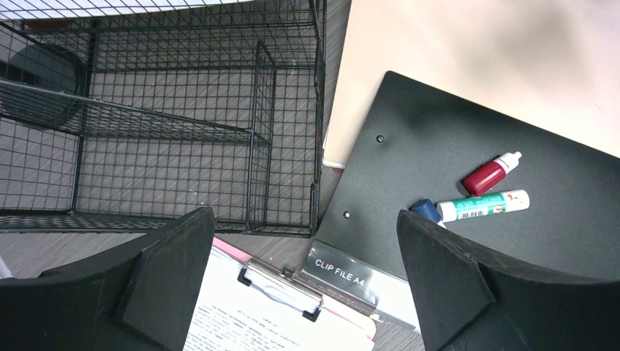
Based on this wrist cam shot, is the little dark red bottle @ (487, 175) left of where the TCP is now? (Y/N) N
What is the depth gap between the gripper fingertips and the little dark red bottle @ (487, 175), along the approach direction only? 11.3 centimetres
